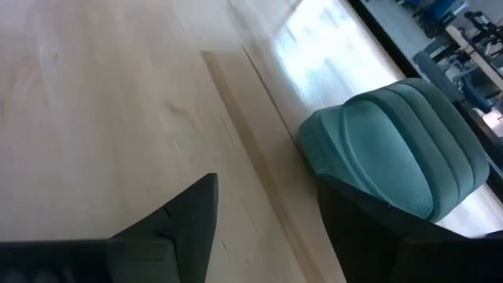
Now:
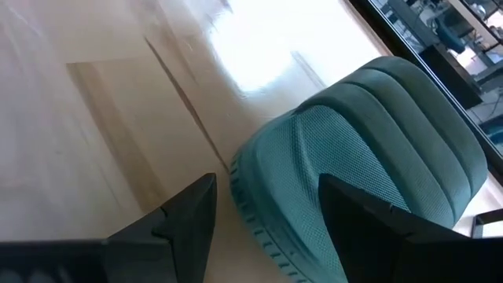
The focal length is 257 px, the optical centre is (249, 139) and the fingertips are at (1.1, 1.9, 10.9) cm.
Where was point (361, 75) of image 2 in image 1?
[395, 86]
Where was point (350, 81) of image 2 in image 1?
[387, 88]
